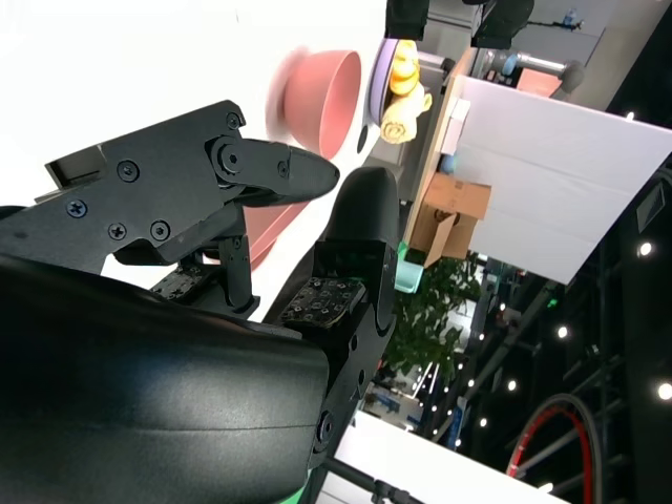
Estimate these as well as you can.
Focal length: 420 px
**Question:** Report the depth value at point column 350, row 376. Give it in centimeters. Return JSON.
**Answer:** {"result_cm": 11.1}

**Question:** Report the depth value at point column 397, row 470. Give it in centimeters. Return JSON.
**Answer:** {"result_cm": 284.8}

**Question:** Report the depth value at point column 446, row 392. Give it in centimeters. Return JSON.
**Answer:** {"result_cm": 454.8}

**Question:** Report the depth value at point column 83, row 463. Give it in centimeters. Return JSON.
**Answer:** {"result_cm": 5.1}

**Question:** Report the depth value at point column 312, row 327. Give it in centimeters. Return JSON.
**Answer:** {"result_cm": 11.4}

